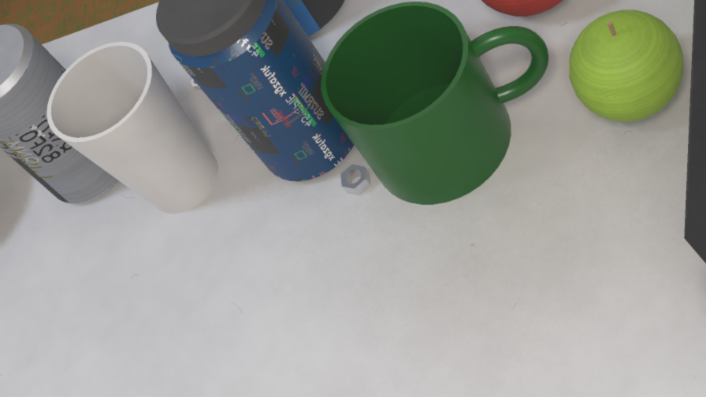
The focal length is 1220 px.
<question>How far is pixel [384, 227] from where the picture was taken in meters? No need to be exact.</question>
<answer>0.73 m</answer>
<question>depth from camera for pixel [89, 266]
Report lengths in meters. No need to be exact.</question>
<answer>0.80 m</answer>
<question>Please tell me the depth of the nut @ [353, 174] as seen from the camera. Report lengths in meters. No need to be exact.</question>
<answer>0.75 m</answer>
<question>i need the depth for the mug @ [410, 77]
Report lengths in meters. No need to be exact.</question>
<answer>0.75 m</answer>
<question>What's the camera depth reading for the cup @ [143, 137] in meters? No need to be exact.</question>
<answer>0.73 m</answer>
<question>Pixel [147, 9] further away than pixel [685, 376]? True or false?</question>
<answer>true</answer>
